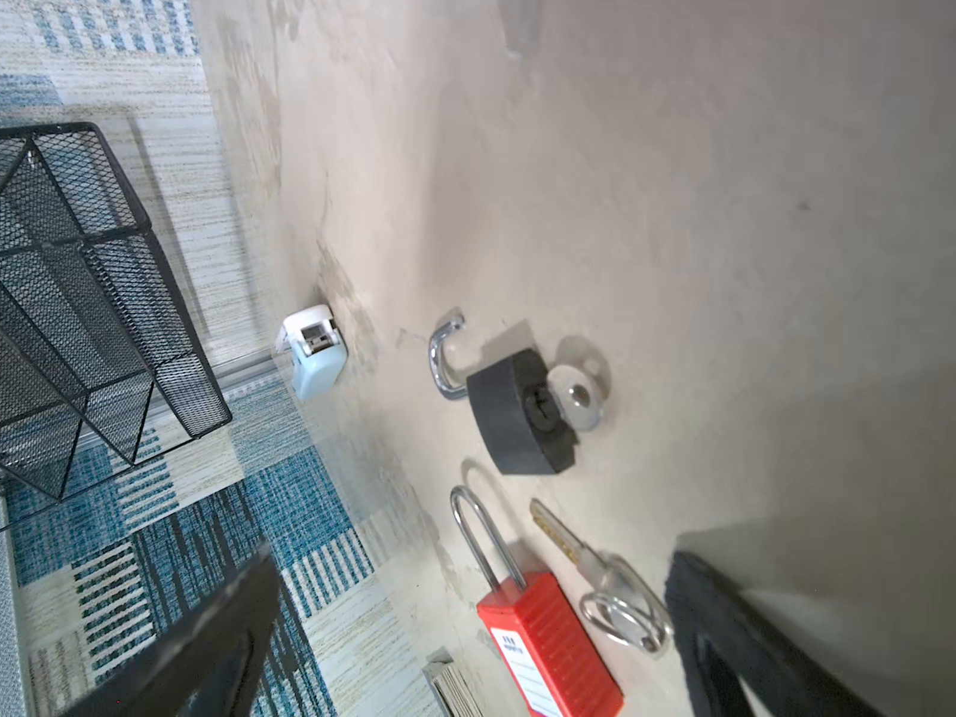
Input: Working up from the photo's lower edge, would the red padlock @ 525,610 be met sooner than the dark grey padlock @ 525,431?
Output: yes
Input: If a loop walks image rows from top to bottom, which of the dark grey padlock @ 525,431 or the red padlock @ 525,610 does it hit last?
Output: the red padlock
